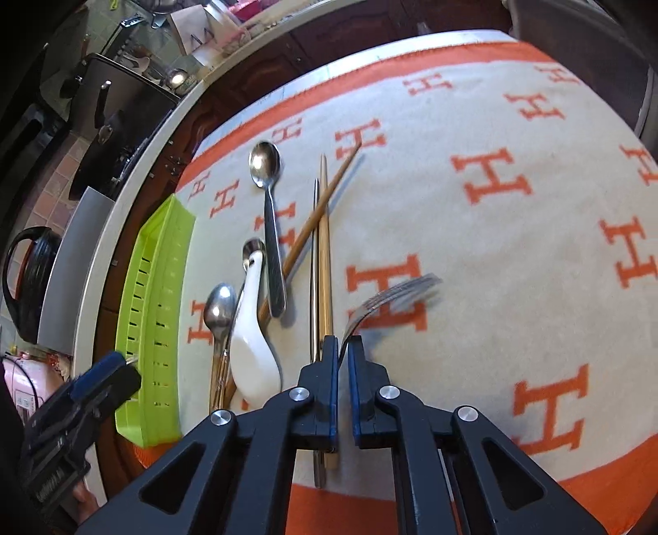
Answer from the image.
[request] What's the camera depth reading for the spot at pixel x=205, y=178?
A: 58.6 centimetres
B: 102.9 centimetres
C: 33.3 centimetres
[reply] C
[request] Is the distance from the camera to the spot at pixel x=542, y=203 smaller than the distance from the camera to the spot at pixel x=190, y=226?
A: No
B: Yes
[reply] B
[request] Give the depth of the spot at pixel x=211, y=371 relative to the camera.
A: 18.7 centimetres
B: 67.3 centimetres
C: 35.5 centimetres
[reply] A
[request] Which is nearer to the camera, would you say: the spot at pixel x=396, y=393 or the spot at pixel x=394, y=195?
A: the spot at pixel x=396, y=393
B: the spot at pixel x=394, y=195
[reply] A
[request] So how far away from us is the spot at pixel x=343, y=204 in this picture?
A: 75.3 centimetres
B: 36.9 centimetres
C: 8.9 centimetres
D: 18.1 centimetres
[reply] D
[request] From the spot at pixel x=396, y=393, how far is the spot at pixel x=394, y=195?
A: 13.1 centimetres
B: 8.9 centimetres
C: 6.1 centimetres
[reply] A
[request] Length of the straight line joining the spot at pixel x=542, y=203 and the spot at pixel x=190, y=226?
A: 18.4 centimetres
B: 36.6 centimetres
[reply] B
